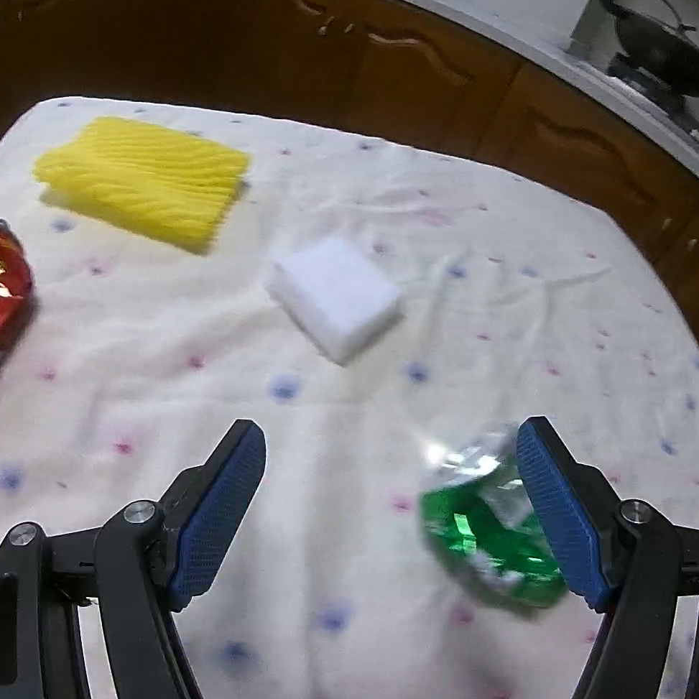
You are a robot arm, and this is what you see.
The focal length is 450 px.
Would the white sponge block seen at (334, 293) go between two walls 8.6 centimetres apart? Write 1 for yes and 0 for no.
1
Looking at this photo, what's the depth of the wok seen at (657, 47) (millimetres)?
711 millimetres
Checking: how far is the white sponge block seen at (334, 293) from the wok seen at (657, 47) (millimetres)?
969 millimetres
